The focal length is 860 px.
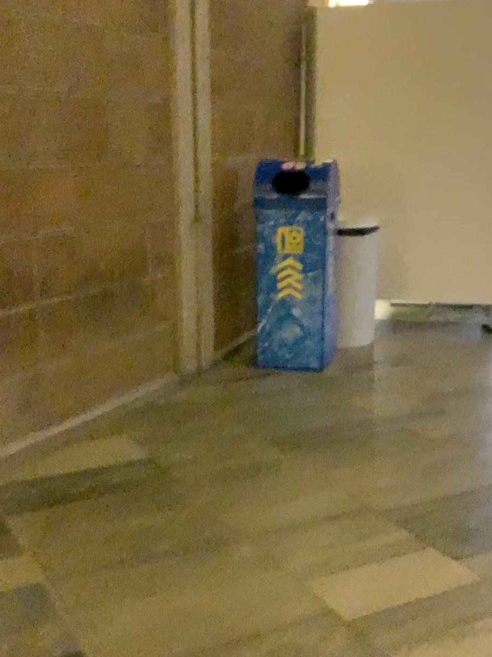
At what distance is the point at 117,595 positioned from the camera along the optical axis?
2.22 meters

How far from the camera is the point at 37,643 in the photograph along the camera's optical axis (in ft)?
6.55

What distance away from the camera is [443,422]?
11.7ft

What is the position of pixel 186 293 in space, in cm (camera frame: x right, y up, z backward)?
(-29, 17, -421)

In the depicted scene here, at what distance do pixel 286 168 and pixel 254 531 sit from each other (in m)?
2.33

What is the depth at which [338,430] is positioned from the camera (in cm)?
349

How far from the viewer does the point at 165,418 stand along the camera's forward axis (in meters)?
3.67

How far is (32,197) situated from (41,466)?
991 millimetres

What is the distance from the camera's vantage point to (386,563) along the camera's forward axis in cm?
239

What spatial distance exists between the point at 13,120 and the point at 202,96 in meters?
1.33

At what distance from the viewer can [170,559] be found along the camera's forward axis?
2.42 meters

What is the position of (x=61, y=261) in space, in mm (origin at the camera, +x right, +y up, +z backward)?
(-720, 260, -3370)

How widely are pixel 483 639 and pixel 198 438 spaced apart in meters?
1.63

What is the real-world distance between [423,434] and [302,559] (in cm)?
118

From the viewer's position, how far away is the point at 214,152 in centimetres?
441

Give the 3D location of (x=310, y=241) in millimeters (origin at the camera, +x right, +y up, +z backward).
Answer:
(324, 435, -4335)

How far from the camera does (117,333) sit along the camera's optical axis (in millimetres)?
3755
